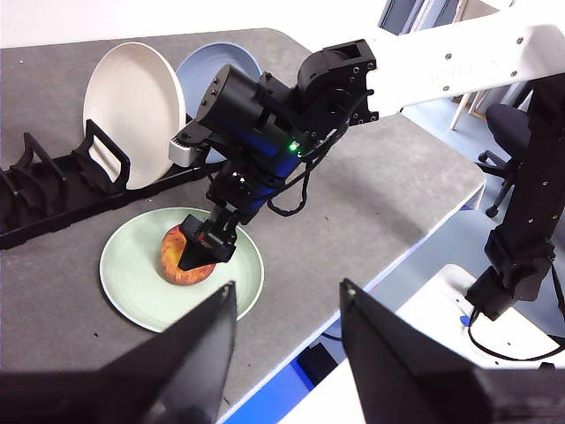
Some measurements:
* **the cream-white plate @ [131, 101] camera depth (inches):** 23.1
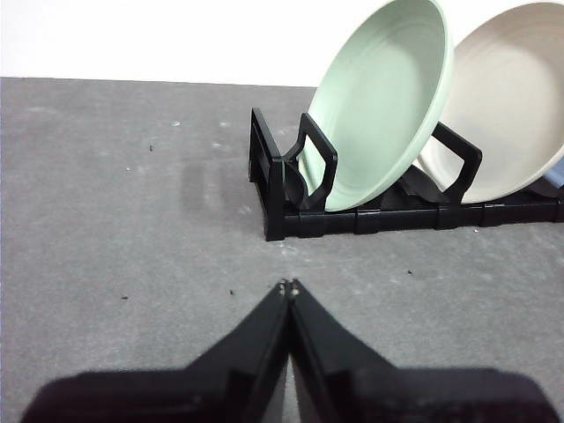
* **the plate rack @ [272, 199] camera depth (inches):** 13.2
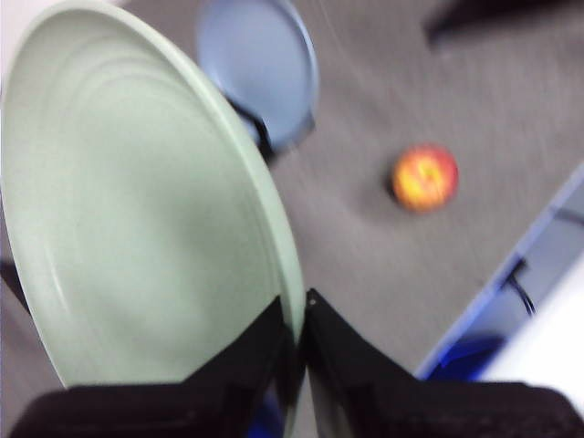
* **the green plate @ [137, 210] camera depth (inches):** 7.3
